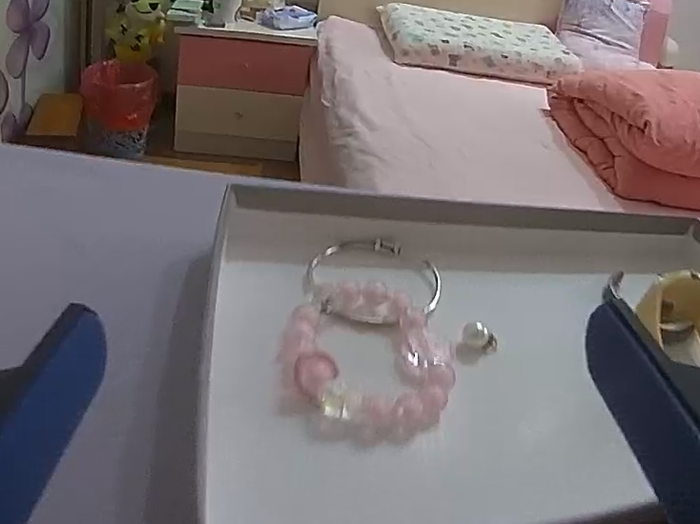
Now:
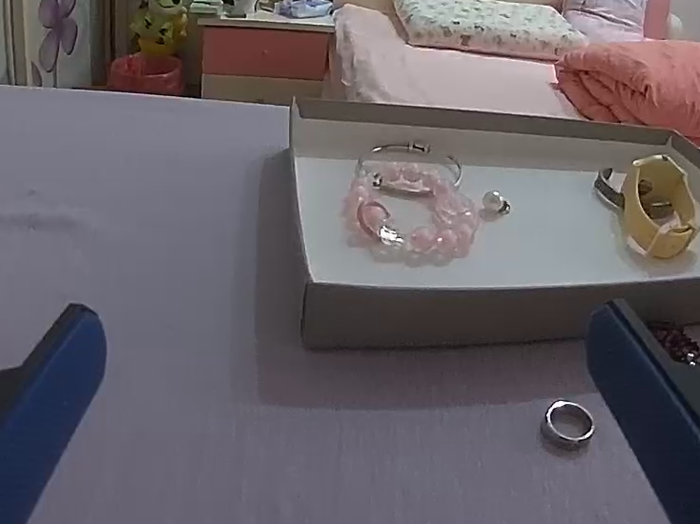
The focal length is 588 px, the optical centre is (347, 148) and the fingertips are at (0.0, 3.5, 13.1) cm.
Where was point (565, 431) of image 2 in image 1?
out of view
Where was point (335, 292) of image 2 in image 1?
out of view
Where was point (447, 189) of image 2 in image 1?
[418, 321]
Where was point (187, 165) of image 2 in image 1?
[92, 265]
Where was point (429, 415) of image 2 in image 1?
out of view
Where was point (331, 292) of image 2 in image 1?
out of view
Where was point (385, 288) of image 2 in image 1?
out of view
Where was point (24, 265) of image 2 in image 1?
out of view
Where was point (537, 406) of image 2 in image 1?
out of view
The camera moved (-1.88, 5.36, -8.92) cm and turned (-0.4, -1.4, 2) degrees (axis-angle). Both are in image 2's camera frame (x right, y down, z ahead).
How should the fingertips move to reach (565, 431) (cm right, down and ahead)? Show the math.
In image 1: out of view, so can't triangulate
Depth ≈ 20.3 cm
Right of the camera ≈ 8.7 cm
Down from the camera ≈ 11.3 cm
From the fingertips = (right, down, depth) − fingertips = (8.7, 11.3, 20.3) − (0.0, 3.5, 13.1) = (8.7, 7.8, 7.2) cm
Would the fingertips close on that exact spot? no
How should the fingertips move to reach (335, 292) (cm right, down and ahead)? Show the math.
In image 1: out of view, so can't triangulate
Depth ≈ 22.2 cm
Right of the camera = (x − centre x) × depth / focal length = (335 − 347) × 22.2 / 588 = -0.5 cm
Down from the camera = (y − centre y) × depth / focal length = (292 − 148) × 22.2 / 588 = 5.4 cm
From the fingertips = (right, down, depth) − fingertips = (-0.5, 5.4, 22.2) − (0.0, 3.5, 13.1) = (-0.5, 1.9, 9.1) cm
Would the fingertips close on that exact spot? no
